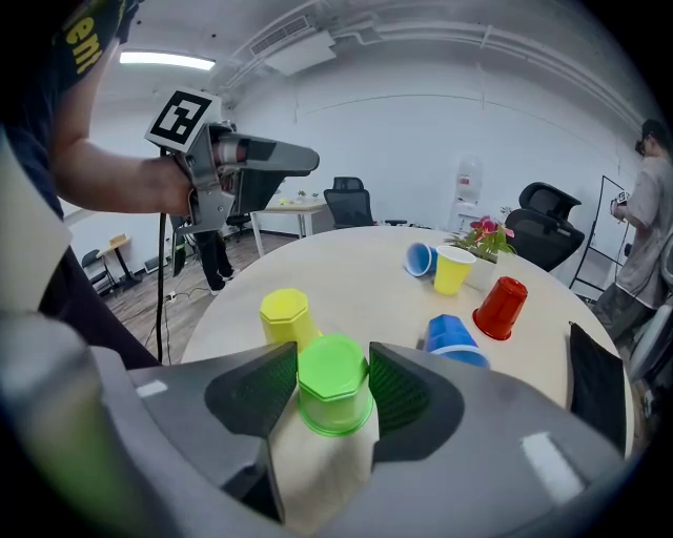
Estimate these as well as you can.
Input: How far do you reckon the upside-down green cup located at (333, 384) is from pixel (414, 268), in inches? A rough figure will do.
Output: 12 inches
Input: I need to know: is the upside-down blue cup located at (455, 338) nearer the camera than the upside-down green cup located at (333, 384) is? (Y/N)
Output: N
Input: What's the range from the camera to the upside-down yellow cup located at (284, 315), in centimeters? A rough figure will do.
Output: 13 centimeters
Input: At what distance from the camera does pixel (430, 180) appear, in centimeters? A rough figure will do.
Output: 158 centimeters
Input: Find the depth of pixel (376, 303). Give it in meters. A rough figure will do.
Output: 0.26 meters
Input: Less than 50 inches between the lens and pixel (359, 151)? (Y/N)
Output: N
